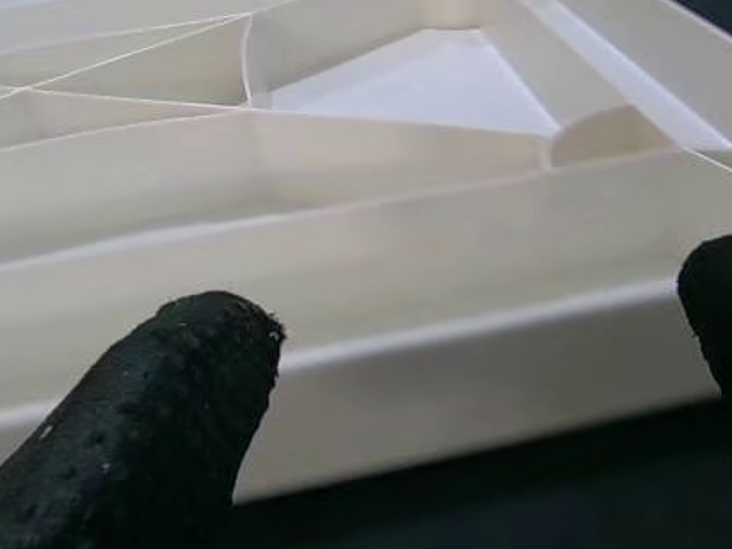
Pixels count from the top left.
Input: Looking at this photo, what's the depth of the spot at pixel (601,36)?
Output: roughly 30 centimeters
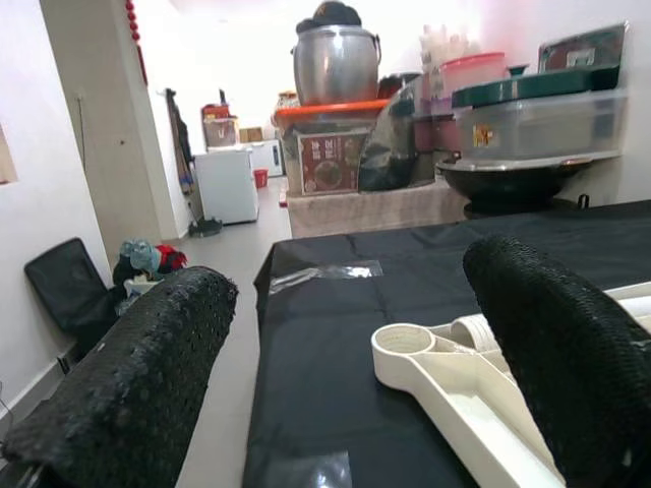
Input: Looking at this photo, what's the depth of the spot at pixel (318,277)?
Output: roughly 64 centimeters
